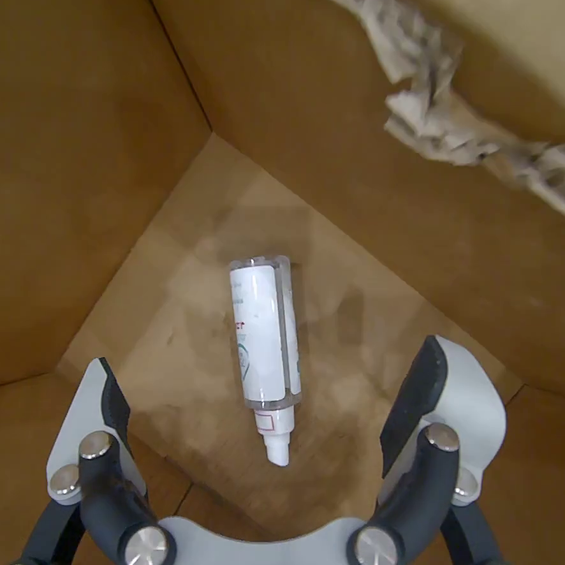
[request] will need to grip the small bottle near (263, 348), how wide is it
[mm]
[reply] Something like 38 mm.
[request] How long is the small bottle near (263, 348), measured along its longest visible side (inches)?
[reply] close to 5.4 in
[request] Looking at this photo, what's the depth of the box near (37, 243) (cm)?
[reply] Roughly 15.3 cm from the viewpoint.
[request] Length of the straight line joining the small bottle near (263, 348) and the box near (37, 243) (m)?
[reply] approx 0.133 m
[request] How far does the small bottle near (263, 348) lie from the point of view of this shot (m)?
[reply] Depth: 0.192 m.
